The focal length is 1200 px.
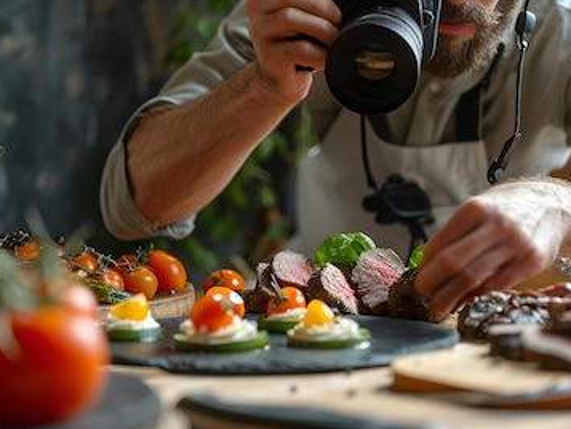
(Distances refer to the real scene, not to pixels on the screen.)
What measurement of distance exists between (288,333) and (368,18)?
517 millimetres

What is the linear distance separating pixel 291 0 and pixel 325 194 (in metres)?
0.88

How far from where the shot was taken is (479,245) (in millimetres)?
1363

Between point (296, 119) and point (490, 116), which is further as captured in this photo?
point (296, 119)

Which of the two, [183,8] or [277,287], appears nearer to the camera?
[277,287]

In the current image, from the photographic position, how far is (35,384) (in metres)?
0.72

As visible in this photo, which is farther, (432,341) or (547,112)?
(547,112)

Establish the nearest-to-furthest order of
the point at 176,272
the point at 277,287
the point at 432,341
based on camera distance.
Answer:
the point at 432,341
the point at 277,287
the point at 176,272

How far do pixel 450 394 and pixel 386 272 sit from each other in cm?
52

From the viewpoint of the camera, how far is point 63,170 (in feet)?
11.7

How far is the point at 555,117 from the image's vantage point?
90.7 inches

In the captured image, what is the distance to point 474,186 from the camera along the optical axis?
2.38 metres

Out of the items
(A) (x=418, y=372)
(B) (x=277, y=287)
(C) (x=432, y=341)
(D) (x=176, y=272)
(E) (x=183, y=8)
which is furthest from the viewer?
(E) (x=183, y=8)

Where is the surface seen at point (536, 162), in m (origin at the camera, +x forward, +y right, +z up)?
(2.42, 0.51, 0.11)

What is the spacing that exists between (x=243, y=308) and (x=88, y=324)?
0.62 meters

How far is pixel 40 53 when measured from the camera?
3456 millimetres

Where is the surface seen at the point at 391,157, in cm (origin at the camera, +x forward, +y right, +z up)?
(244, 22, 12)

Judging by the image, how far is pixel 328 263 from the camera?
1.55 metres

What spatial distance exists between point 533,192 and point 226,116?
0.73 meters

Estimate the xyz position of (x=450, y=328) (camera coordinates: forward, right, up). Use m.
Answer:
(1.33, 0.18, -0.13)

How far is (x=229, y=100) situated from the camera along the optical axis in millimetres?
2128

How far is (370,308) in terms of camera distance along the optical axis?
1454mm

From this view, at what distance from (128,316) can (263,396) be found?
0.95 feet
